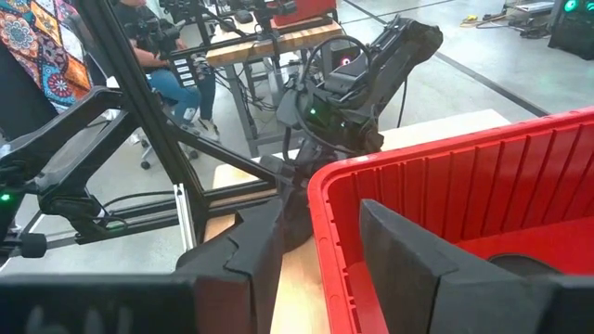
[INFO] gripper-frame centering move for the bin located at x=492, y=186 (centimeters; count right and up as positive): +26.3, -11.7
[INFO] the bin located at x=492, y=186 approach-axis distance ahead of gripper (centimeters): 28.8
